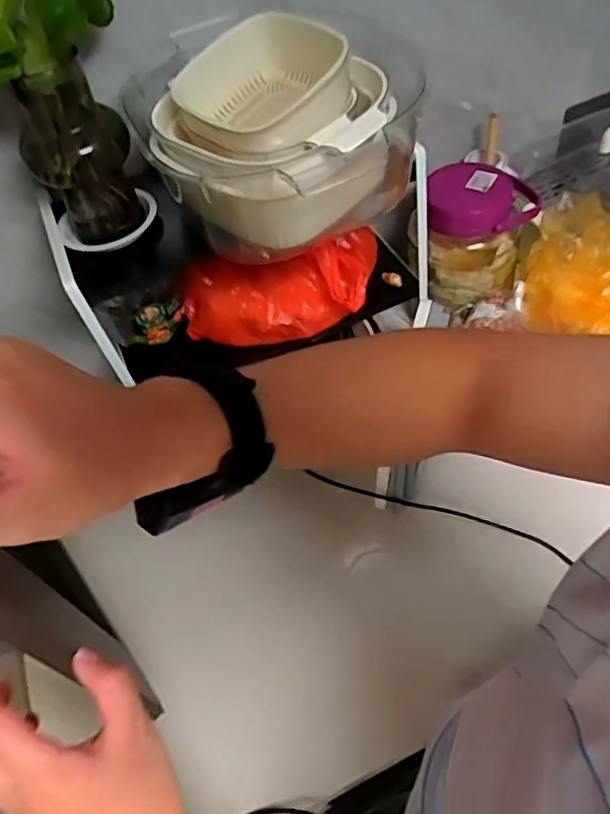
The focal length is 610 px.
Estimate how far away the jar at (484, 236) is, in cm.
87.1
